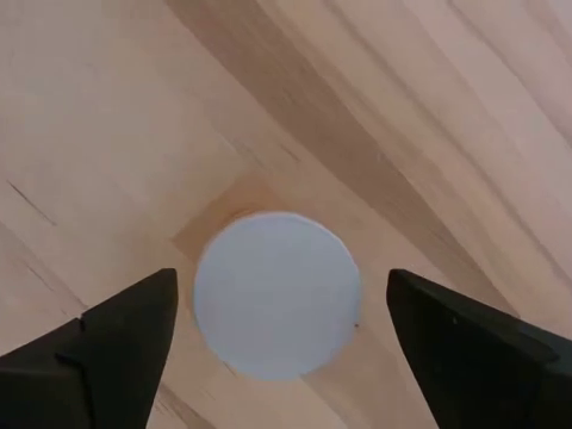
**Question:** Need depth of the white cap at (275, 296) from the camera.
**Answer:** 4 in.

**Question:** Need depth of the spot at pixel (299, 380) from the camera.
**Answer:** 7 in.

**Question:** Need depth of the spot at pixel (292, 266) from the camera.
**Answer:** 4 in.

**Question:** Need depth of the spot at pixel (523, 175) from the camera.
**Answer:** 7 in.

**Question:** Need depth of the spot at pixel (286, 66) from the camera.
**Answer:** 6 in.

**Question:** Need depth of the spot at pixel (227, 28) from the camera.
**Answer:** 6 in.

